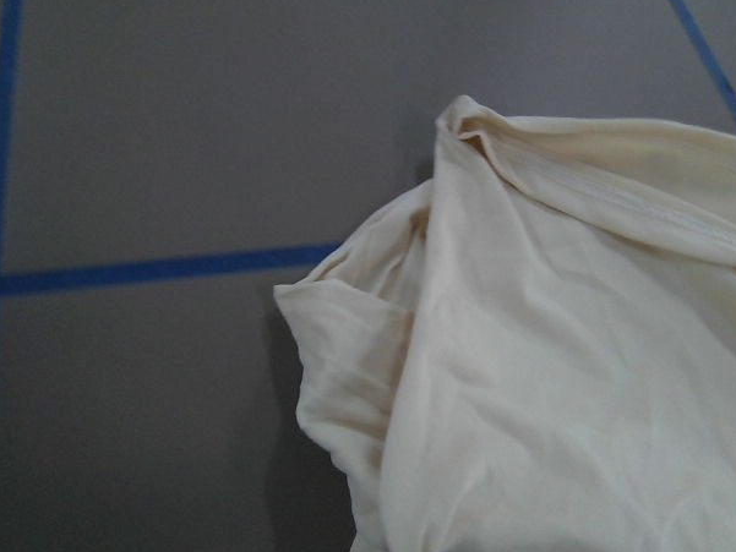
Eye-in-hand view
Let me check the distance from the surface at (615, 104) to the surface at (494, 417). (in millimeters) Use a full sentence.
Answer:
Measured point to point, the surface at (615, 104) and the surface at (494, 417) are 206 mm apart.
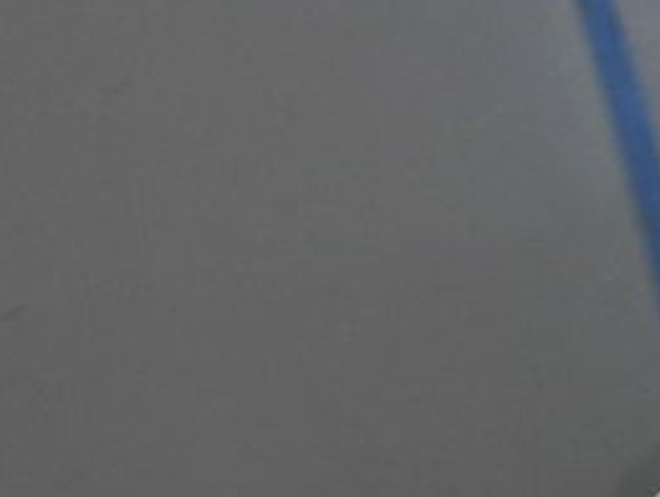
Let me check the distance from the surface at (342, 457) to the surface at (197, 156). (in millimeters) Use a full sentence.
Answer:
Measured point to point, the surface at (342, 457) and the surface at (197, 156) are 79 mm apart.
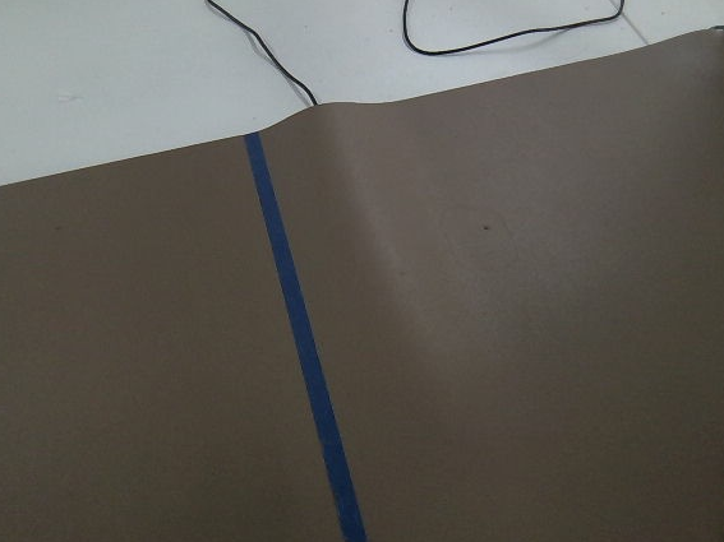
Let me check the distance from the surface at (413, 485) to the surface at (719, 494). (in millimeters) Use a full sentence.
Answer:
Measured point to point, the surface at (413, 485) and the surface at (719, 494) are 141 mm apart.
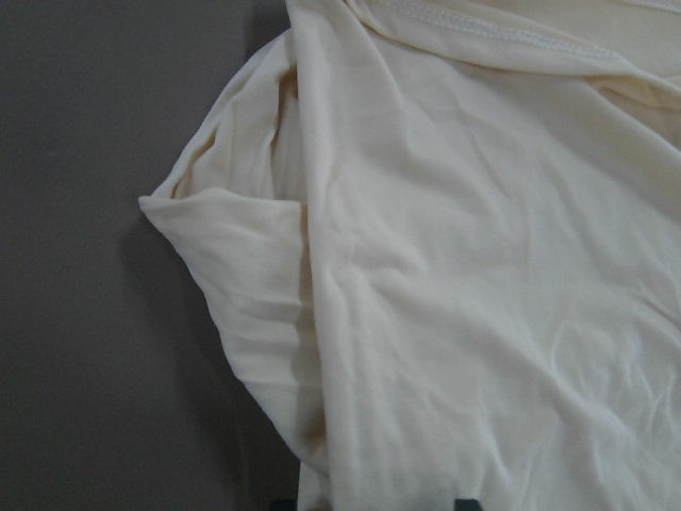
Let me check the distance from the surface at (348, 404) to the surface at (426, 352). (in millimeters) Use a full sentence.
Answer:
Measured point to point, the surface at (348, 404) and the surface at (426, 352) are 39 mm apart.
